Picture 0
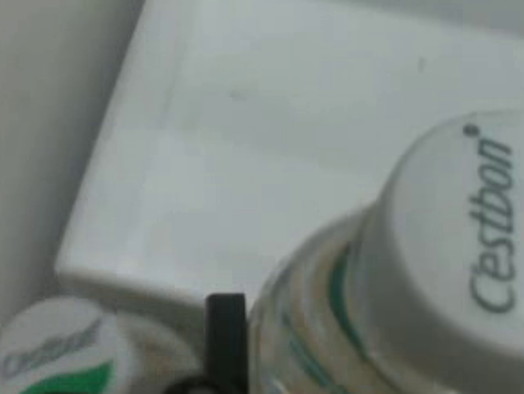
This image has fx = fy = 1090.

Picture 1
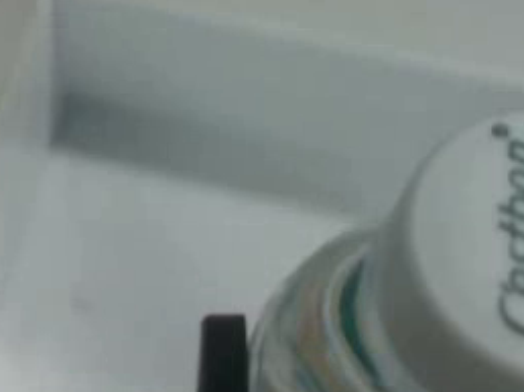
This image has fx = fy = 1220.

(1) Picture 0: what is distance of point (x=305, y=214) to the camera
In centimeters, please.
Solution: The camera is 44.7cm from point (x=305, y=214).
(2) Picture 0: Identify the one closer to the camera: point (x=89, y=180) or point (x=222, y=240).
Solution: point (x=89, y=180)
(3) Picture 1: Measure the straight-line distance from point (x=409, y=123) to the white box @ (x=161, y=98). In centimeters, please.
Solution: They're about 9.0cm apart.
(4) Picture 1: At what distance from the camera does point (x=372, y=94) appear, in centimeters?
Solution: Looks like 41.7cm.
